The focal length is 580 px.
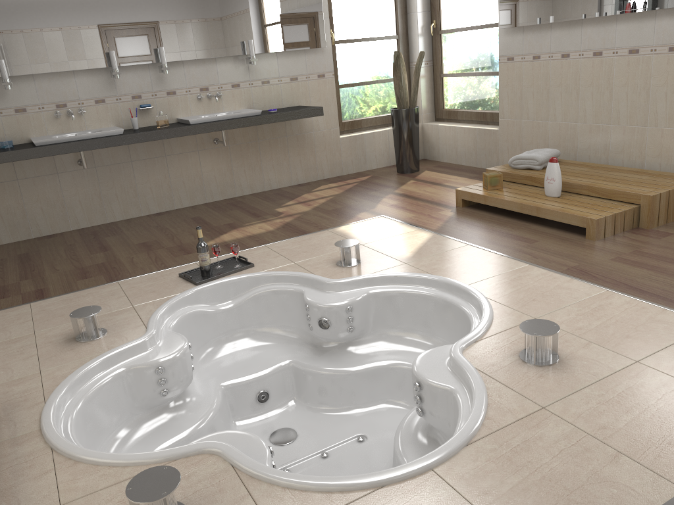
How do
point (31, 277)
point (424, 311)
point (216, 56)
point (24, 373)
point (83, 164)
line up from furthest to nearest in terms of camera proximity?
point (216, 56)
point (83, 164)
point (31, 277)
point (424, 311)
point (24, 373)

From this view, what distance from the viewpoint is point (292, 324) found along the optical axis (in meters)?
3.49

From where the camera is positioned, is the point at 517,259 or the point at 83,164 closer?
the point at 517,259

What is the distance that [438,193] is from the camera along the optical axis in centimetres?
506

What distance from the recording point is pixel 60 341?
289 cm

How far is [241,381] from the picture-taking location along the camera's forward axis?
125 inches

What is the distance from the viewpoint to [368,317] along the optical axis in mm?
3286

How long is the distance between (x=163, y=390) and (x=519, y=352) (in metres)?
1.62

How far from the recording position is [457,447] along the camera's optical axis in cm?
182

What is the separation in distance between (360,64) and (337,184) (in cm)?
142

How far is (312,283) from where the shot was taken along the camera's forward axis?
11.0 feet

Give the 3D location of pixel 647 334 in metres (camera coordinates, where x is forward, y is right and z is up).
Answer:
(2.41, 1.28, -0.34)

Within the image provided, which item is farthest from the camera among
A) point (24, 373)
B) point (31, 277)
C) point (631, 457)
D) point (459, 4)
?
point (459, 4)

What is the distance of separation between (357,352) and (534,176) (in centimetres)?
208

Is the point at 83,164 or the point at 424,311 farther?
the point at 83,164

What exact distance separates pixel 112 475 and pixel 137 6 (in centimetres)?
413

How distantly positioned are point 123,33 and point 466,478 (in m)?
4.51

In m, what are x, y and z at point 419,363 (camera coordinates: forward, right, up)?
(2.45, 0.35, -0.47)

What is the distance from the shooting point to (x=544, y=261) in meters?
3.30

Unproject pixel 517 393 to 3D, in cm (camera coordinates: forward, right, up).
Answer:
(210, 65, -51)

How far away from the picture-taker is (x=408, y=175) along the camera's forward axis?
5.89 metres

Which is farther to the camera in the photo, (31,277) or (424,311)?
(31,277)

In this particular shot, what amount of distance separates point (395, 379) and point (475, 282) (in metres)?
0.68
